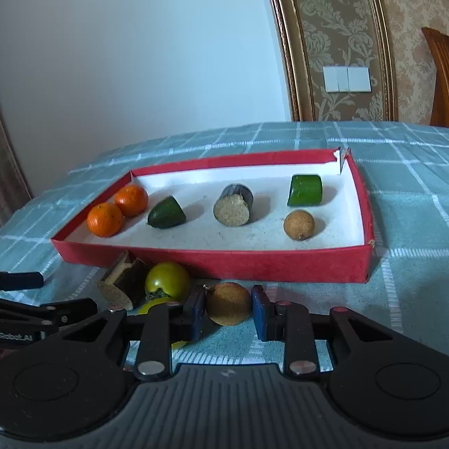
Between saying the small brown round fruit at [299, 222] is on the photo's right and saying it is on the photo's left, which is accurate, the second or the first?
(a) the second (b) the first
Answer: b
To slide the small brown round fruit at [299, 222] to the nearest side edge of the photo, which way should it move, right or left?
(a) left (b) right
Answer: b
